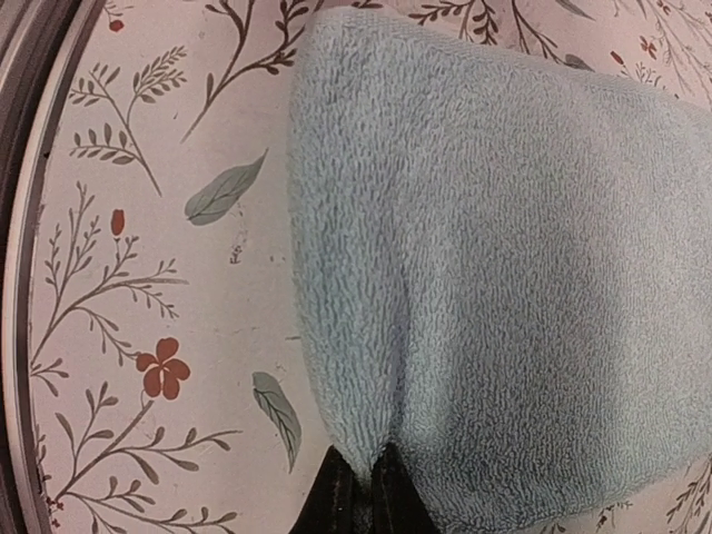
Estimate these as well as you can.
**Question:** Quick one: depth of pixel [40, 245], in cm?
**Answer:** 10 centimetres

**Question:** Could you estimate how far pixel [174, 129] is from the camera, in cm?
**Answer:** 11 centimetres

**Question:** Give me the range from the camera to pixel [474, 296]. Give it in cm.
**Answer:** 10 centimetres

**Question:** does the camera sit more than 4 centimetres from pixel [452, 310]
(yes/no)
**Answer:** yes

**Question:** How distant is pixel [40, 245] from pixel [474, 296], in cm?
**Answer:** 14 centimetres

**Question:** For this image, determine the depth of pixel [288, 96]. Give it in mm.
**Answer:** 114 millimetres

